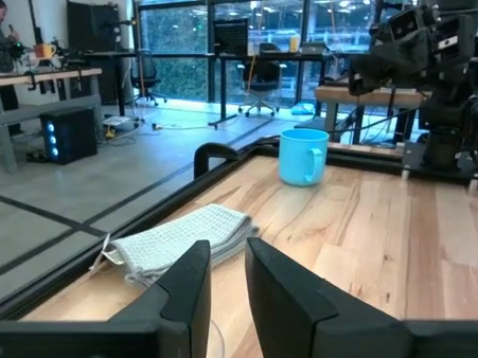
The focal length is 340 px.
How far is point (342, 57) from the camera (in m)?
3.80
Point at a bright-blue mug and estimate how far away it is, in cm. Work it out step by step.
Location: (305, 156)
Edge pixels: (279, 155), (326, 158)
Apparent span = sqrt((326 - 279)^2 + (158 - 155)^2) = 47 px
Real span ≈ 8.0 cm
Depth = focal length * real span / apparent span = 340 * 8.0 / 47 = 57.9 cm
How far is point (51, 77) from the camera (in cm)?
323.2
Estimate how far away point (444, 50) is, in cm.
46.8
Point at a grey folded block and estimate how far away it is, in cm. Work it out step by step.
Location: (180, 238)
Edge pixels: (123, 266), (252, 221)
Apparent span = sqrt((252 - 123)^2 + (266 - 221)^2) = 137 px
Real span ≈ 17.3 cm
Depth = focal length * real span / apparent span = 340 * 17.3 / 137 = 42.9 cm
